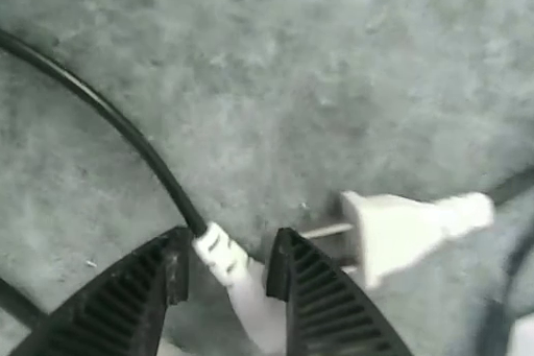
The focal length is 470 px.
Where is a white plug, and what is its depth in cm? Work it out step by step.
Pixel: (262, 314)
Opposite edges: (229, 298), (262, 278)
Size in the image = sqrt((262 - 229)^2 + (298 - 278)^2) = 39 px
Actual size: about 1.0 cm
Depth = focal length * actual size / size in the image = 470 * 1.0 / 39 = 12.1 cm
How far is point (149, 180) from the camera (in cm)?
11.6
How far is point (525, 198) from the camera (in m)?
0.14
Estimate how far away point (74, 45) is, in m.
0.10
